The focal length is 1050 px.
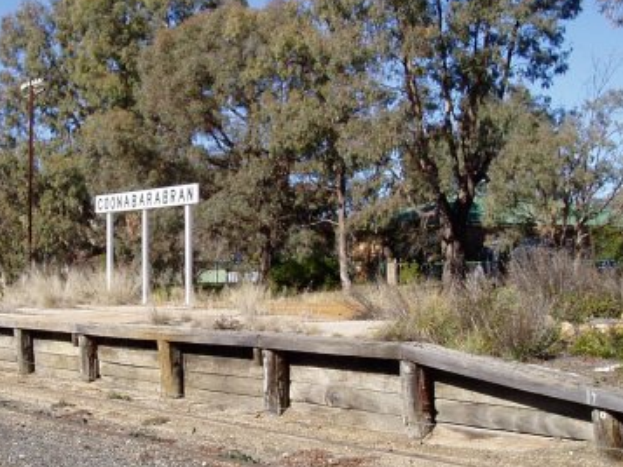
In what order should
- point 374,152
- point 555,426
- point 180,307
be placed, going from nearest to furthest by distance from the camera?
point 555,426, point 180,307, point 374,152

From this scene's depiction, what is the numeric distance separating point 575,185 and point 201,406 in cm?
2240

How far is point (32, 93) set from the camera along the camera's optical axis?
36039 millimetres

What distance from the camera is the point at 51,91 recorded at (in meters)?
53.1

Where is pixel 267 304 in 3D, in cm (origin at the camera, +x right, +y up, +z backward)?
(-82, -133, -1969)

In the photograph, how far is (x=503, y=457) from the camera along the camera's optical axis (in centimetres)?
948

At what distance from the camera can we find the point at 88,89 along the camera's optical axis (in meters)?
48.9

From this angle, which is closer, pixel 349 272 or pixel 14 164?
pixel 349 272

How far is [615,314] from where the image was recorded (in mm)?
14072

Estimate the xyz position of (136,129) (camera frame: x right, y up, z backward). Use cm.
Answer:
(-693, 413, -4138)

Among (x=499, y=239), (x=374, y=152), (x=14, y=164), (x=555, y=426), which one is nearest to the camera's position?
(x=555, y=426)

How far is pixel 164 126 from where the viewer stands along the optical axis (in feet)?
134

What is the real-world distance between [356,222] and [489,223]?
16.9 ft

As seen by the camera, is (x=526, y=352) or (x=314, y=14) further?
(x=314, y=14)

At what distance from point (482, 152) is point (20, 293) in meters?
15.8

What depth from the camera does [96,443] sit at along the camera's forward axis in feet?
34.0

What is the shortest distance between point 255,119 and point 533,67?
9.75 m

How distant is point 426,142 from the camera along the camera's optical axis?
1318 inches

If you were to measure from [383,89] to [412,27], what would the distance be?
2067mm

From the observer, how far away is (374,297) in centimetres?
1548

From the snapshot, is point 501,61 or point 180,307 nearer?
point 180,307

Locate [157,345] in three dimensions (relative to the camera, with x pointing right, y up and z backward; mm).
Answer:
(-2063, -1513, -13968)

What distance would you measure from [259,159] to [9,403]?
85.2 ft
